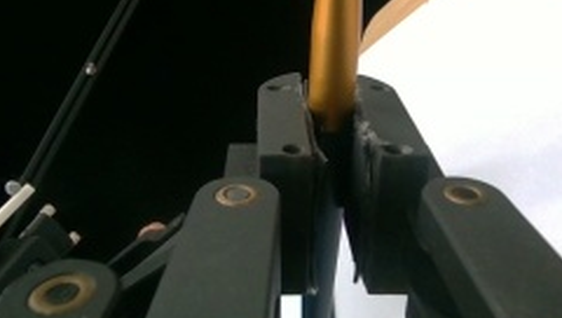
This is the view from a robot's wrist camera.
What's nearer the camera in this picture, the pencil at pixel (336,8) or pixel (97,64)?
the pencil at pixel (336,8)

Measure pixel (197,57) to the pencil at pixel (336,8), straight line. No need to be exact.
1218 mm

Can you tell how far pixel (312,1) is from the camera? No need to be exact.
1416 mm

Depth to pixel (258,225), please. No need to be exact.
69 mm

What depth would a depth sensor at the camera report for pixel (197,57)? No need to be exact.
1268 mm

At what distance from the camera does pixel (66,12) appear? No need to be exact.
1164 mm

